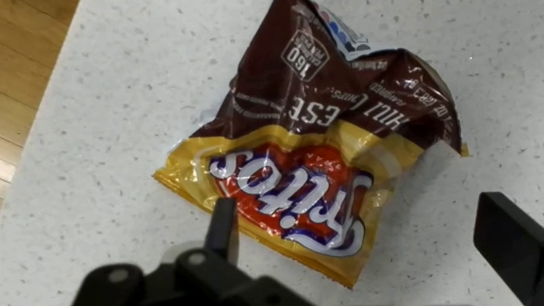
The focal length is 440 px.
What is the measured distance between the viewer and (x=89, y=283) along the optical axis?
10.3cm

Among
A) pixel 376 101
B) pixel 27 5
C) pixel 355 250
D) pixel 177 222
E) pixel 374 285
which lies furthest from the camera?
pixel 27 5

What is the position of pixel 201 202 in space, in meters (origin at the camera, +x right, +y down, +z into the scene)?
(-0.037, 0.026, 0.233)

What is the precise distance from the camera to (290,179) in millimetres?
223

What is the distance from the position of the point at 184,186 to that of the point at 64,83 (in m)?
0.076

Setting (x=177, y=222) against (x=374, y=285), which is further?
(x=374, y=285)

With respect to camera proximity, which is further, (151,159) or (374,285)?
(374,285)

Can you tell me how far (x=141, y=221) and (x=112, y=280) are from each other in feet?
0.491

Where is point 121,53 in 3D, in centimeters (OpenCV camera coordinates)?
(-7.1, -4.7, 21.1)

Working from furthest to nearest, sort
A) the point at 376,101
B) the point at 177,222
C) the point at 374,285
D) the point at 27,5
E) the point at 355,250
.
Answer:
the point at 27,5, the point at 374,285, the point at 177,222, the point at 355,250, the point at 376,101

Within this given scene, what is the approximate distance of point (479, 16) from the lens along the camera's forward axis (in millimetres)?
208

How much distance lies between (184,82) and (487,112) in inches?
6.07

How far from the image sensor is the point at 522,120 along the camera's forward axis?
0.230 meters

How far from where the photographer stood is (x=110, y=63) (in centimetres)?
21.3

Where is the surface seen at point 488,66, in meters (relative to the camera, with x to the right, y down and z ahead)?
(0.106, -0.043, 0.218)

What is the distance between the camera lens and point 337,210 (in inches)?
8.24

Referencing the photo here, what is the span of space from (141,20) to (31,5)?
3.187ft

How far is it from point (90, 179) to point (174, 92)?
6.8 cm

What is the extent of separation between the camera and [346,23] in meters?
0.208

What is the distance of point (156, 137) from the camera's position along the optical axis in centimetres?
22.9

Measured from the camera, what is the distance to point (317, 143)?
0.209 m

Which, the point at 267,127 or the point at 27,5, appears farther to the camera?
the point at 27,5

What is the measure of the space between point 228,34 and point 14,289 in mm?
200
